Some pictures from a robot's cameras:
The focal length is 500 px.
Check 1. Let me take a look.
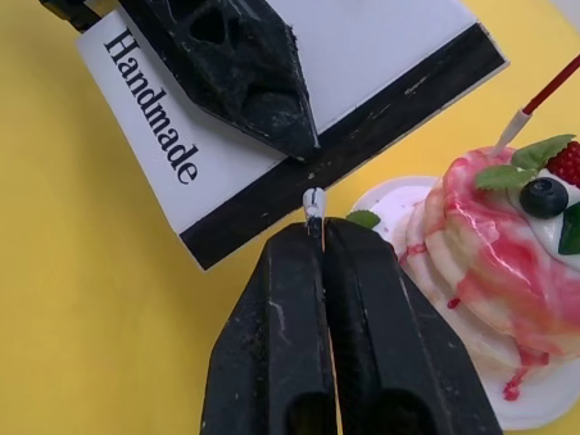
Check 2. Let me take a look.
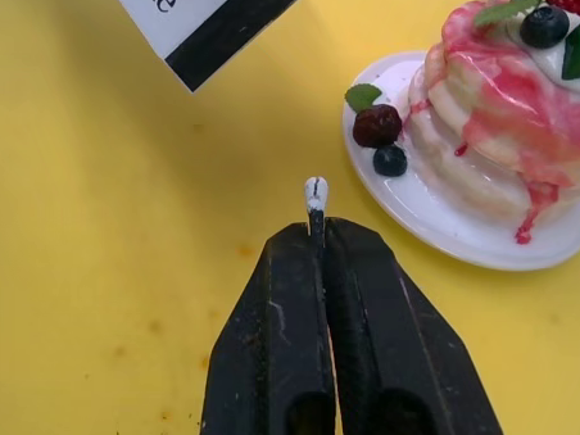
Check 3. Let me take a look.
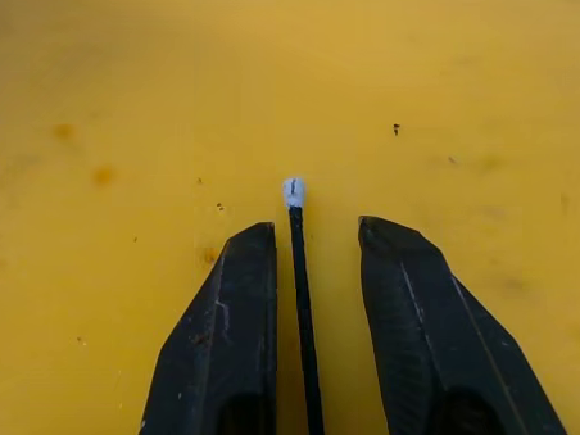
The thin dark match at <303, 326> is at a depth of 0.097 m.
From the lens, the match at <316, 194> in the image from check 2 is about 0.120 m away.
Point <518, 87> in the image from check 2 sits 0.169 m from the camera.
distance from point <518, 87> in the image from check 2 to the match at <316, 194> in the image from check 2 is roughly 0.094 m
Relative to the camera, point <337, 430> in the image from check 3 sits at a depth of 0.086 m.
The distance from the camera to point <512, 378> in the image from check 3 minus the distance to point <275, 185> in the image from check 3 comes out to -0.051 m.
